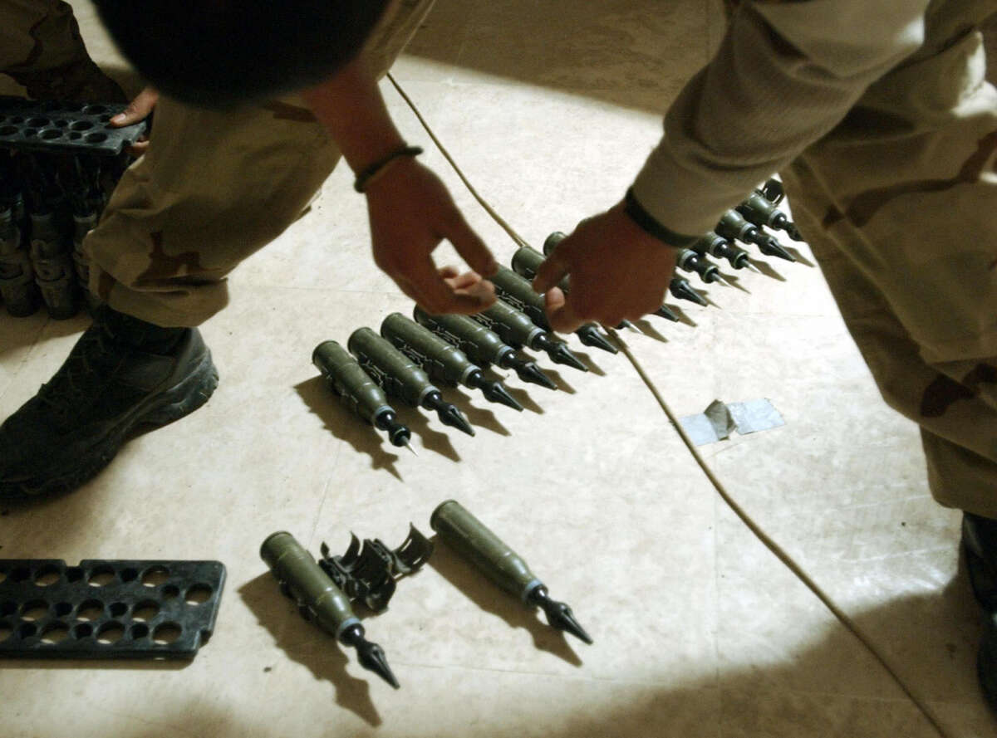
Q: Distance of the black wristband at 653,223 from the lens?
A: 1.38 metres
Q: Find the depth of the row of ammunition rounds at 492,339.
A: 1.98 metres
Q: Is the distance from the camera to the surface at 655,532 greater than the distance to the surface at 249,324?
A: No
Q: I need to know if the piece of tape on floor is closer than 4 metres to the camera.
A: Yes
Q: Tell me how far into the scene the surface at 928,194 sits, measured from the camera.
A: 1.52 metres
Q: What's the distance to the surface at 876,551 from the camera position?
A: 1.78 metres
